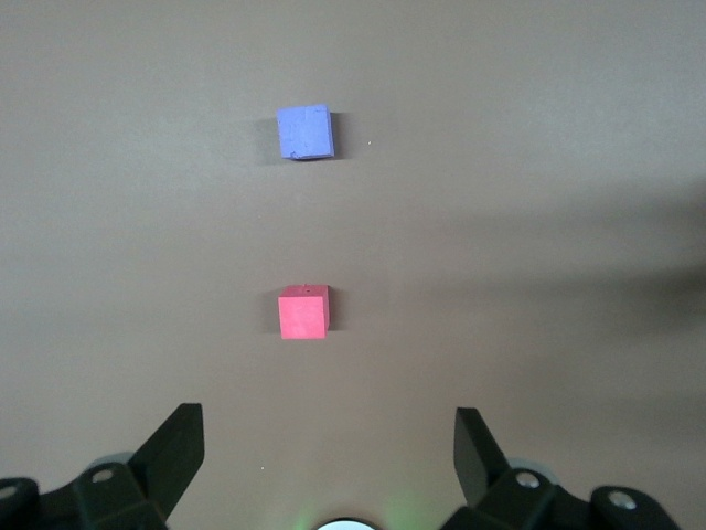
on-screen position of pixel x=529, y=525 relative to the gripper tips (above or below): Below.
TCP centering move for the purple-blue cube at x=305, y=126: 5.3 cm left and 20.5 cm up.
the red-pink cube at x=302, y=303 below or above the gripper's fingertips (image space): Above.
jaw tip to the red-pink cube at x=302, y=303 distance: 41.2 cm.
